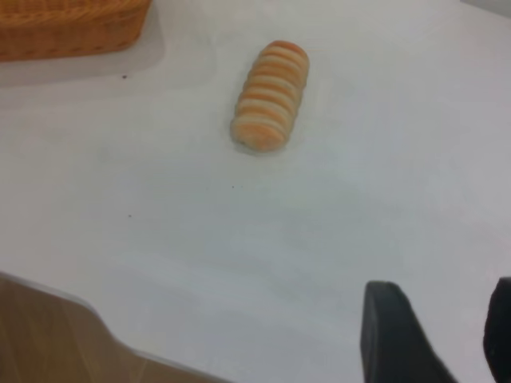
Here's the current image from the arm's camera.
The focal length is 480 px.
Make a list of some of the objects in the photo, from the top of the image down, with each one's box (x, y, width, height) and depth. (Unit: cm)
brown wicker basket: [0, 0, 152, 61], 46.8 cm
bread roll: [232, 41, 78, 111], 50.4 cm

